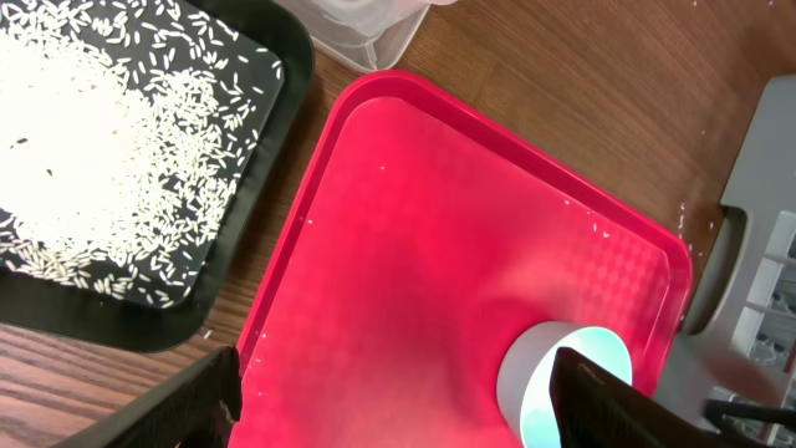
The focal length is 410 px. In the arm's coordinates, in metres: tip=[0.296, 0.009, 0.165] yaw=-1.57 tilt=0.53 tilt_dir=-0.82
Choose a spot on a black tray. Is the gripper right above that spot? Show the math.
Black tray: pixel (45, 306)
Going straight down, the gripper lands at: (289, 252)
Offset right in the image ≈ -0.118 m
Offset up in the image ≈ -0.019 m
Image right, in the arm's axes = (cos(yaw), sin(yaw)) = (cos(-1.57), sin(-1.57)) = (0.001, -1.000)
Image up, in the arm's axes = (-sin(yaw), cos(yaw)) = (1.000, 0.001)
Move = offset right × image right + offset up × image up = -0.118 × (0.001, -1.000) + (-0.019) × (1.000, 0.001) = (-0.019, 0.118) m
New position = tip + move = (0.296, 0.009) + (-0.019, 0.118) = (0.277, 0.127) m
Length of the move = √((-0.019)² + 0.118²) = 0.120 m
Lined up (within 0.02 m)? 0.120 ≥ 0.02, so no
